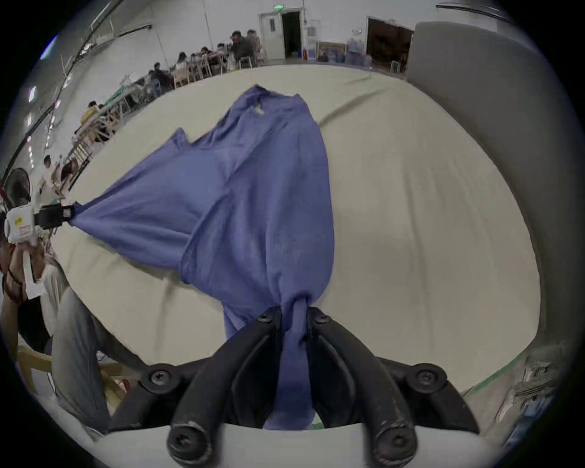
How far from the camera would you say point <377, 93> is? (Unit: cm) 41.2 cm.
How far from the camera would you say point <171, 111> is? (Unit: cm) 47.8 cm.
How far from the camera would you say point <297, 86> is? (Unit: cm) 43.7 cm.
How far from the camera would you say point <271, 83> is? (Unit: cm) 47.6 cm.
